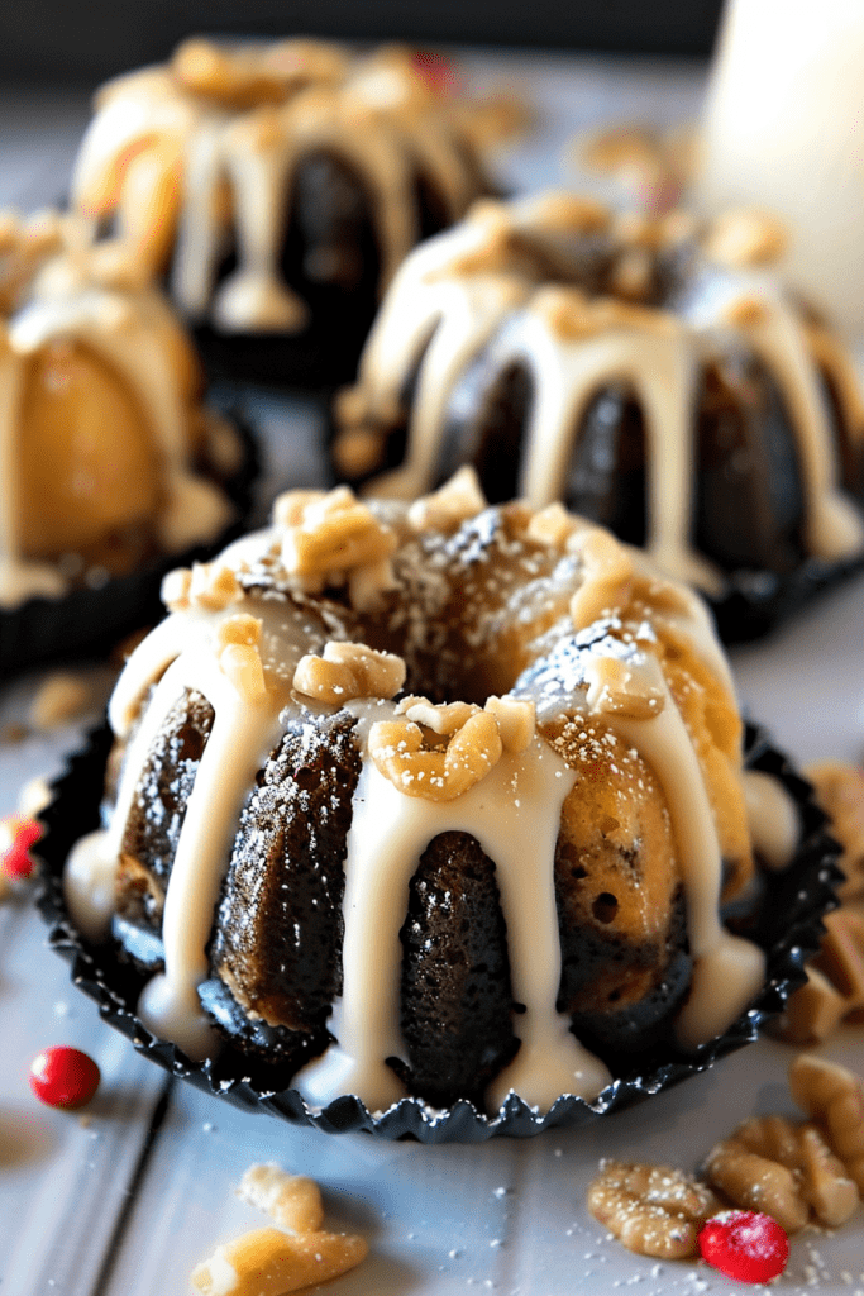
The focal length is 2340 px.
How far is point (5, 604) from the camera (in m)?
0.409
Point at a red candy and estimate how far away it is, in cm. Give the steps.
Position in the image: (745, 1246)
Opposite edges: (700, 1233), (788, 1258)
Span in pixels = sqrt((788 - 700)**2 + (1258 - 1233)**2) = 91 px
Real span ~ 1.2 cm
Depth = focal length * real span / span in pixels = 2340 * 1.2 / 91 = 30.9 cm
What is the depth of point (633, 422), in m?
0.420
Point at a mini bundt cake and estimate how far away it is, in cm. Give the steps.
Position in the image: (428, 806)
Opposite edges: (111, 775), (791, 843)
Span in pixels = sqrt((791 - 111)**2 + (843 - 775)**2) = 683 px
Real span ~ 9.4 cm
Depth = focal length * real span / span in pixels = 2340 * 9.4 / 683 = 32.2 cm
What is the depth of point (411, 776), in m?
0.306
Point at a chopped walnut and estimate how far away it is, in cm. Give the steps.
Position in the image: (652, 1208)
Opposite edges: (590, 1187), (701, 1225)
Span in pixels = sqrt((701 - 590)**2 + (1225 - 1187)**2) = 117 px
Real span ~ 1.6 cm
Depth = focal length * real span / span in pixels = 2340 * 1.6 / 117 = 32.0 cm
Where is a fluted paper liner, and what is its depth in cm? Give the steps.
Position in the image: (414, 1115)
Opposite edges: (76, 978), (802, 978)
Span in pixels = 802 - 76 = 726 px
Real span ~ 10.3 cm
Depth = focal length * real span / span in pixels = 2340 * 10.3 / 726 = 33.2 cm
